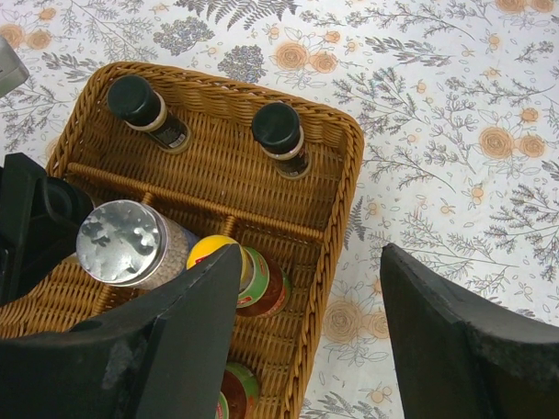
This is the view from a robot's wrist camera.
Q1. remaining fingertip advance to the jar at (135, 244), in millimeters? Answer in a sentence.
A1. In the gripper's forward direction, the gap from the tips to the jar at (135, 244) measures 65 mm.

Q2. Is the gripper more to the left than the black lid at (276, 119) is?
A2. Nope

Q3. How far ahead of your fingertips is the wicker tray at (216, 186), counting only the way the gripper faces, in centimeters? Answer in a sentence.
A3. Ignoring sideways offset, the wicker tray at (216, 186) is ahead of the fingertips along the gripper's axis by 20.8 cm.

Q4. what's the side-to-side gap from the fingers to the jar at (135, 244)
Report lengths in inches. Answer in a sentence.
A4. The sideways correction needed to align the end effector with the jar at (135, 244) is 4.5 in to the left.

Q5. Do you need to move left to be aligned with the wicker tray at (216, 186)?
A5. Yep

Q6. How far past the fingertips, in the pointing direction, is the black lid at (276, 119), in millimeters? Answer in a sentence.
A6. To be level with the black lid at (276, 119), the gripper must still advance 184 mm.

